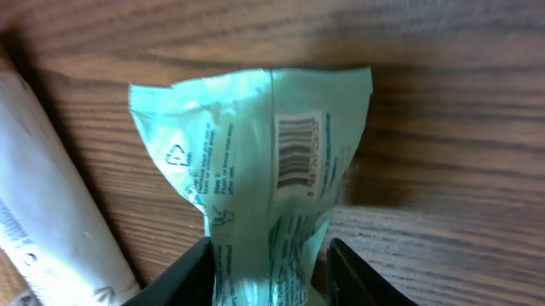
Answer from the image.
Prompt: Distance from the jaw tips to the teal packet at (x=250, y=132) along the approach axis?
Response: Still 0.7 cm.

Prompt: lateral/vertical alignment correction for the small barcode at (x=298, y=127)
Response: Roughly 0.9 cm right and 4.3 cm up.

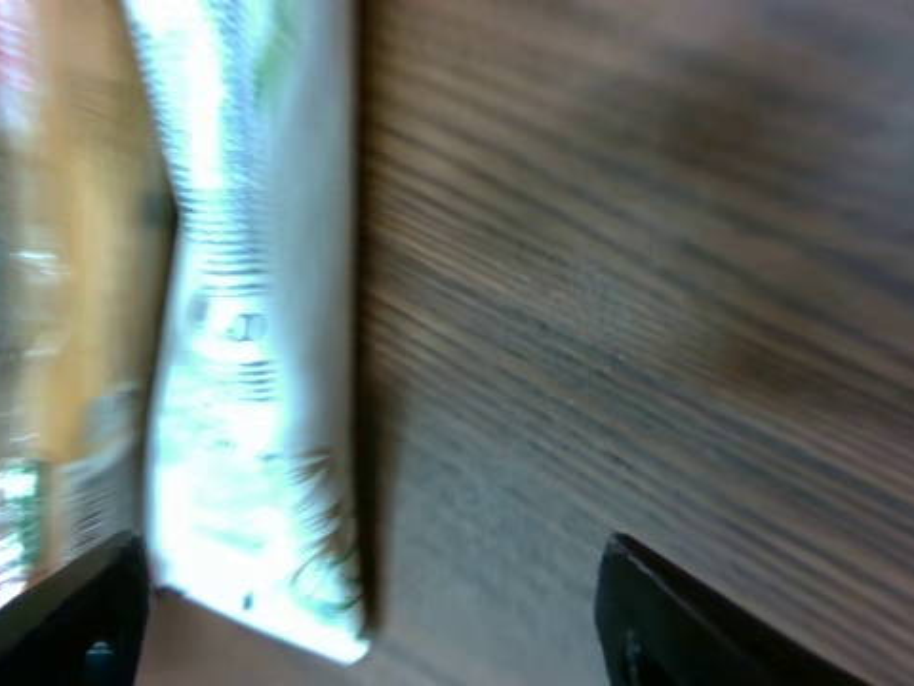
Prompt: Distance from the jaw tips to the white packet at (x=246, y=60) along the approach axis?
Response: Still 4.8 cm.

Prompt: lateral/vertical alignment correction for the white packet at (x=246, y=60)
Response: Roughly 2.2 cm left and 7.1 cm up.

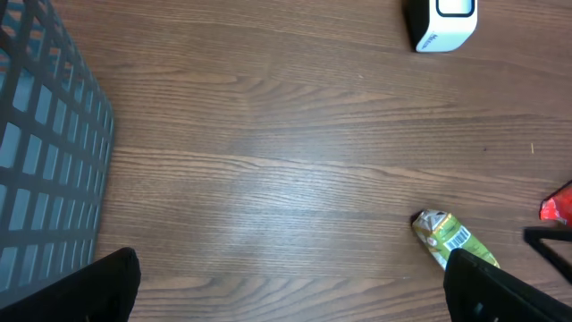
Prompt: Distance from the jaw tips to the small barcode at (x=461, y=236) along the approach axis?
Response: Still 22.6 cm.

